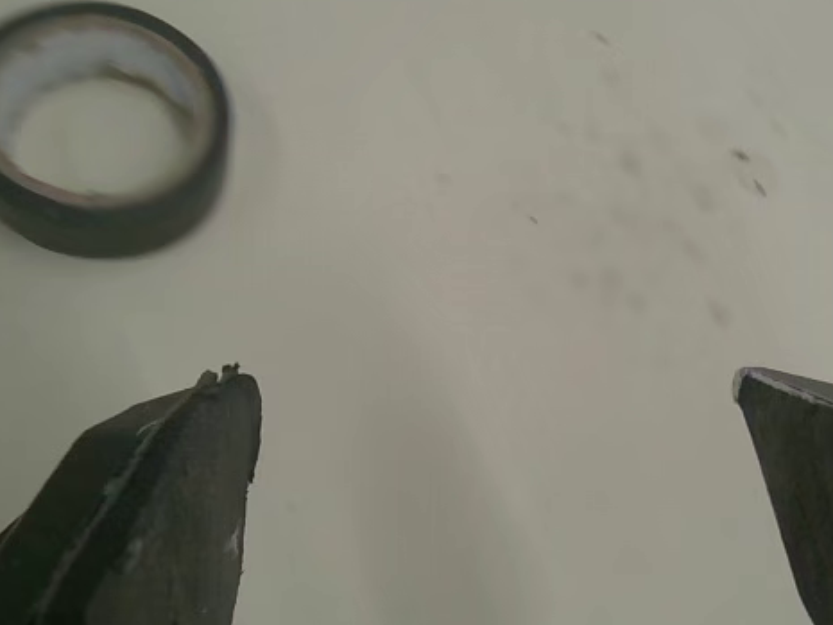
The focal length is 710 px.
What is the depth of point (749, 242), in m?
0.205
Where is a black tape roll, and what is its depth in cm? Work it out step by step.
Pixel: (51, 47)
Edges: (89, 2), (89, 256)
Size in pixels = 256 - 2 = 254 px
Actual size ~ 5.5 cm
Distance from the camera = focal length * actual size / size in pixels = 710 * 5.5 / 254 = 15.4 cm
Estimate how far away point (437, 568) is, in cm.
13.8
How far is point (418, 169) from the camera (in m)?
0.175
